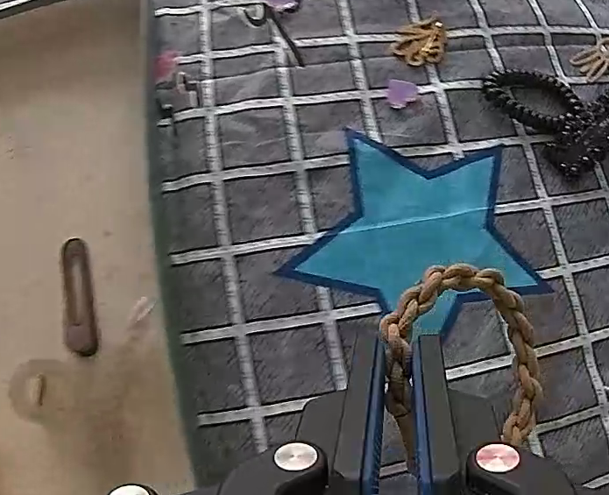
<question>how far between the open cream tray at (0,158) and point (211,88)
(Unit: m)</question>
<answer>0.133m.</answer>
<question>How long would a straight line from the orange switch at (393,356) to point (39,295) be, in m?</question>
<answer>No orange switch visible.</answer>
